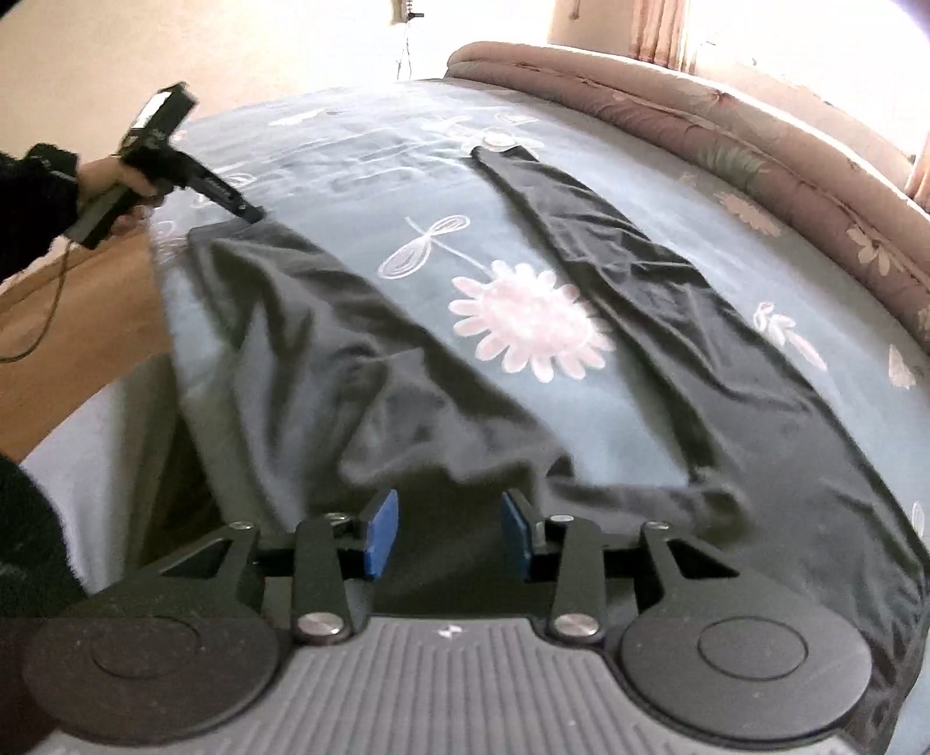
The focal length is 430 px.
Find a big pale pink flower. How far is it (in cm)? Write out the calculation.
Position in the image: (537, 320)
Opposite edges: (454, 300), (613, 345)
Apparent span = √((613 - 454)² + (345 - 300)²) = 165 px
Actual span ≈ 13.6 cm
Distance = focal length · actual span / apparent span = 430 · 13.6 / 165 = 35.4 cm
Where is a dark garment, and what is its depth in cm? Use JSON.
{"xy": [350, 402], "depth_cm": 27.6}
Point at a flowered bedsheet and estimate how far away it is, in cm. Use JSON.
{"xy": [369, 171], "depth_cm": 52.7}
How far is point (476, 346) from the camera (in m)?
0.323
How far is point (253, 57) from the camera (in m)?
1.120
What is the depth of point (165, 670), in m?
0.038
